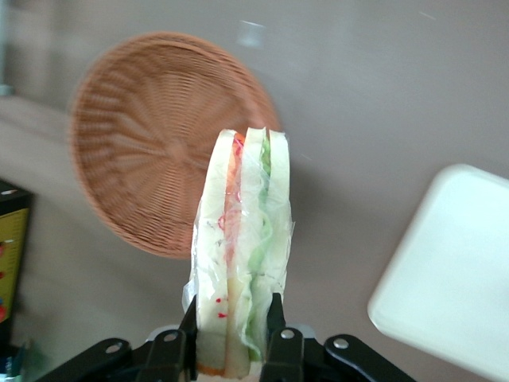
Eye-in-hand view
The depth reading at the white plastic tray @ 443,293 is 0.44m.
